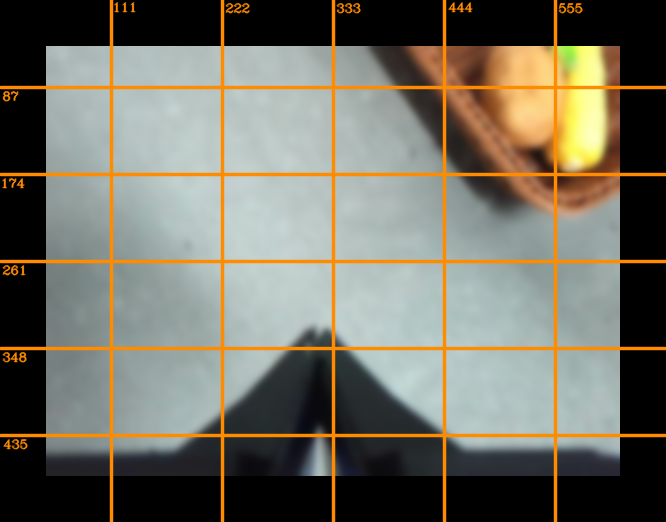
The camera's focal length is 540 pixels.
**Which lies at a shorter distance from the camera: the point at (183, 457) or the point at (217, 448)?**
point at (183, 457)

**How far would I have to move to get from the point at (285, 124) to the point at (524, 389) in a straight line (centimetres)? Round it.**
25

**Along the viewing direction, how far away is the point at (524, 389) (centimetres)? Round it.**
37

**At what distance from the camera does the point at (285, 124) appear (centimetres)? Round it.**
40

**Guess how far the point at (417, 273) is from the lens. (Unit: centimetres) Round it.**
38

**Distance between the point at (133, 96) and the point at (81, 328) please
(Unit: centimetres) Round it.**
17

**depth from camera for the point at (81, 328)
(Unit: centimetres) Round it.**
30

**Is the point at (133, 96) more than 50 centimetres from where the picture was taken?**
No.

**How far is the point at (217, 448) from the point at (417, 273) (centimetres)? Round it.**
31

